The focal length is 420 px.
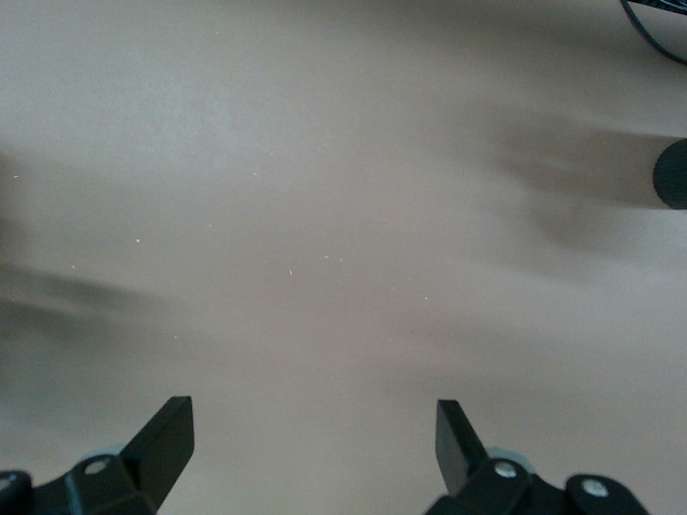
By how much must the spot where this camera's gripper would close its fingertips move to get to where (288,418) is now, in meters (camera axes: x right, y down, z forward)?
(-0.074, 0.175, 0.444)

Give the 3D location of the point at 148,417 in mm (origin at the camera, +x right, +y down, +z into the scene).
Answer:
(-293, 236, 612)

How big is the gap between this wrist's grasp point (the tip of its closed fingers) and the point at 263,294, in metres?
0.433

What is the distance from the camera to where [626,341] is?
0.585 metres

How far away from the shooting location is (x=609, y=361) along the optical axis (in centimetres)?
58.9

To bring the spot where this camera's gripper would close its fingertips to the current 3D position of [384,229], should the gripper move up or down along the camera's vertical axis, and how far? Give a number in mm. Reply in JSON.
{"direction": "up", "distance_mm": 101}

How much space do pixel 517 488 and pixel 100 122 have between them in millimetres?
637

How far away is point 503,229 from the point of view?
1.858 ft

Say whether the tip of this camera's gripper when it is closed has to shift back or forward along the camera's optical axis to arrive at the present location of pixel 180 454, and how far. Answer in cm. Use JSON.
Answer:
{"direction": "back", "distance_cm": 2.4}

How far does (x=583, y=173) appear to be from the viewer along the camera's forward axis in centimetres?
55.5

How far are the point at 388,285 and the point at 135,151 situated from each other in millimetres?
390

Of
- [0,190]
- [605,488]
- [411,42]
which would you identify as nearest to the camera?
[605,488]

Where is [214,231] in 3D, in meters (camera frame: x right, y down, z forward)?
(-0.182, -0.039, 0.573)

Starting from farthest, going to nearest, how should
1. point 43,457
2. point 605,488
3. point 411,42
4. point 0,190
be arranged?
point 43,457 > point 0,190 > point 411,42 > point 605,488

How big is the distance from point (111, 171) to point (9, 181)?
0.145m

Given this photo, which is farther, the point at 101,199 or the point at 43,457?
the point at 43,457

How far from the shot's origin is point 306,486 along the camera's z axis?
24.50 inches

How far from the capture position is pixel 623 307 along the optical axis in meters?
0.578

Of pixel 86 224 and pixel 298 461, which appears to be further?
pixel 298 461

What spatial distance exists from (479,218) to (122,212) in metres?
0.490

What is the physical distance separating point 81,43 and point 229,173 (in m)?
0.256

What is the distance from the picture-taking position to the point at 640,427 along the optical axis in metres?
0.601

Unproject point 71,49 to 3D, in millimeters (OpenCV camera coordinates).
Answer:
(-363, -277, 544)

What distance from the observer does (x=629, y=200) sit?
0.559 meters

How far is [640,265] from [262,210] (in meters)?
0.527

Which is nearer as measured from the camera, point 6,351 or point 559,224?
point 559,224

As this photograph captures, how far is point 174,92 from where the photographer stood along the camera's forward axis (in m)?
0.549
